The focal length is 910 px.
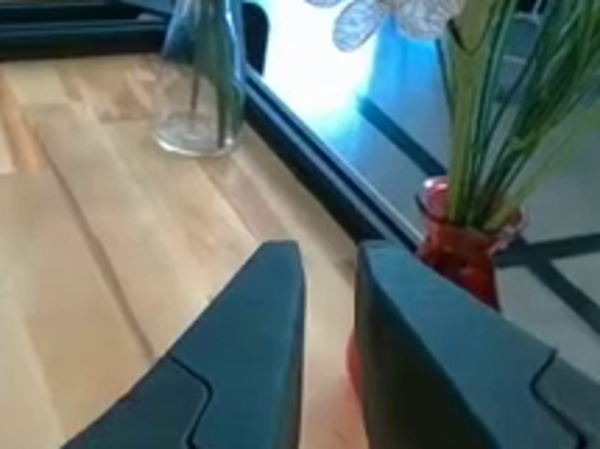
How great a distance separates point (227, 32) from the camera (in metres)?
0.542

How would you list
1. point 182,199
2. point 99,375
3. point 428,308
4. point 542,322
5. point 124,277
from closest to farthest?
point 428,308, point 99,375, point 124,277, point 182,199, point 542,322

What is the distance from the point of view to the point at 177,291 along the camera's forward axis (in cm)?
44.6

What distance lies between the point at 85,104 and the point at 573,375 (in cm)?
55.5

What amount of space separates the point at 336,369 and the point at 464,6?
24.1 centimetres

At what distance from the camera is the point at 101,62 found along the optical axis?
657mm

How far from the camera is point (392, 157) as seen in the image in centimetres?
237.8

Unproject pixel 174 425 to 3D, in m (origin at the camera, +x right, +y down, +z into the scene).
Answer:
(-0.009, 0.014, 0.065)

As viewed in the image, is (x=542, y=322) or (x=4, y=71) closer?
(x=4, y=71)

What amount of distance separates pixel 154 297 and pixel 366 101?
89.38 inches

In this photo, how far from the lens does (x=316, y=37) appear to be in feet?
9.896

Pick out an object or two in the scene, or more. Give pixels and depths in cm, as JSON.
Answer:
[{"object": "red vase", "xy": [467, 244], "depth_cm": 34.6}]

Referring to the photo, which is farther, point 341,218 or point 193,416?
point 341,218

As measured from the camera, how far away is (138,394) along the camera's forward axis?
2.75 inches

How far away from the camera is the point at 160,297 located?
440 millimetres

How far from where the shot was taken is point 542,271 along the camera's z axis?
80.16 inches

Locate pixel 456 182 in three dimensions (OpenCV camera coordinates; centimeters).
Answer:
(5.5, -1.6, 32.8)

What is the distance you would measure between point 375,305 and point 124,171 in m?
0.454
